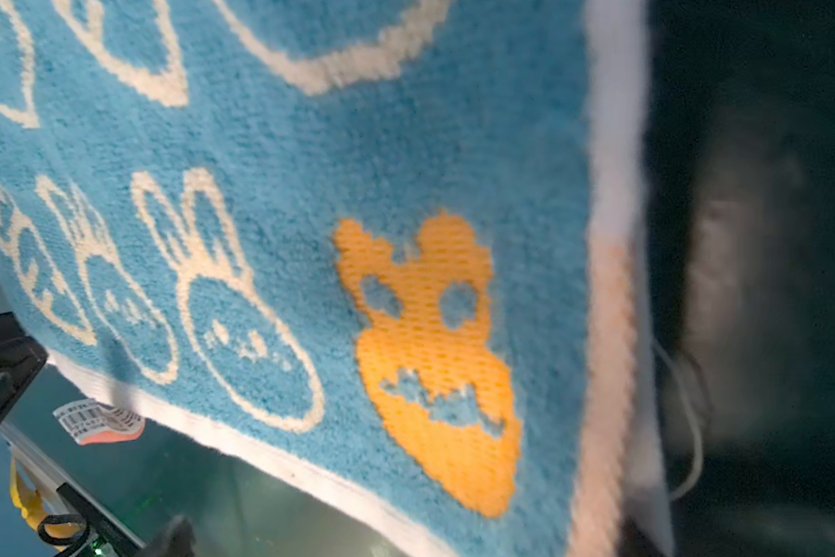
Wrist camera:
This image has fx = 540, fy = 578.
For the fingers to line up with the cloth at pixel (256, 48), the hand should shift 17 mm to the left.
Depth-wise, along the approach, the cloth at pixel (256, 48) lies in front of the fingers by 20 mm.
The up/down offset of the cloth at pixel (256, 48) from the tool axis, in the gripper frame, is 76 mm up.
